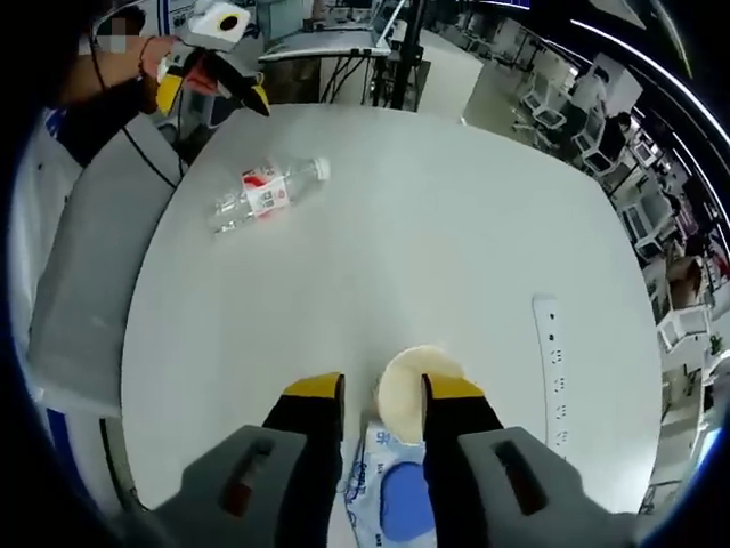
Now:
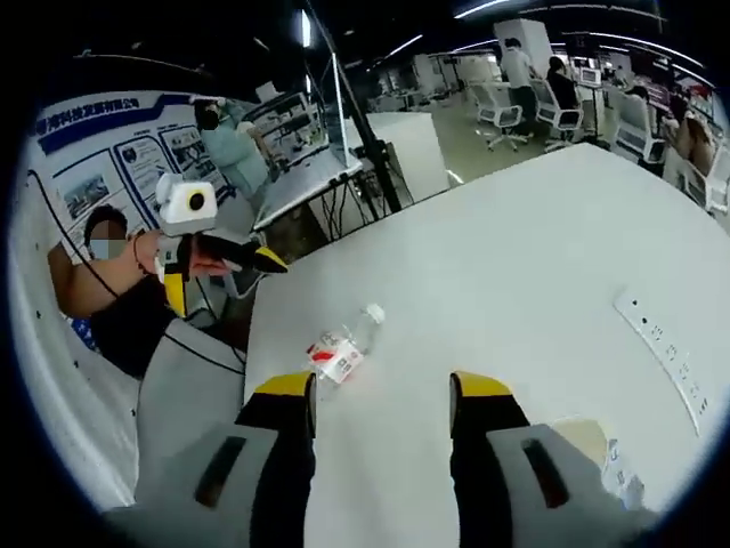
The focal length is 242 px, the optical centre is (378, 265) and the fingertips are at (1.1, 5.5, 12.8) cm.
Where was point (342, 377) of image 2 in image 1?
[261, 211]
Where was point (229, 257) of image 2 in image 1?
[225, 82]
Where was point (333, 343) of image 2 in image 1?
[270, 173]
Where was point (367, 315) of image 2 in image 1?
[313, 167]
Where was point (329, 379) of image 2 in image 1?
[249, 208]
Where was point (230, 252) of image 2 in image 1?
[229, 79]
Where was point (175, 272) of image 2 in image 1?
[176, 74]
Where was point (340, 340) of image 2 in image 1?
[277, 174]
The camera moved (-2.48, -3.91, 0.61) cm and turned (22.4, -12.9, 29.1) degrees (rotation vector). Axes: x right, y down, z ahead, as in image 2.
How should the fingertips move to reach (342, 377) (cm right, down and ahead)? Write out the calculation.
In image 1: (261, 211)
Lens distortion: too large to triangulate
Depth by eye ≈ 28.1 cm
Right of the camera ≈ -4.5 cm
Down from the camera ≈ 14.2 cm
Offset = (right, down, depth) - fingertips = (-4.5, 14.2, 28.1) - (1.1, 5.5, 12.8) = (-5.6, 8.7, 15.3) cm
Between the fingers? no
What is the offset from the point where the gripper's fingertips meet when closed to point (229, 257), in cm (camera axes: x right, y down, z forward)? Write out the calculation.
In image 1: (225, 82)
Lens distortion: too large to triangulate
Depth by eye ≈ 27.2 cm
Right of the camera ≈ -19.3 cm
Down from the camera ≈ -1.0 cm
Offset = (right, down, depth) - fingertips = (-19.3, -1.0, 27.2) - (1.1, 5.5, 12.8) = (-20.4, -6.5, 14.4) cm
Between the fingers? no
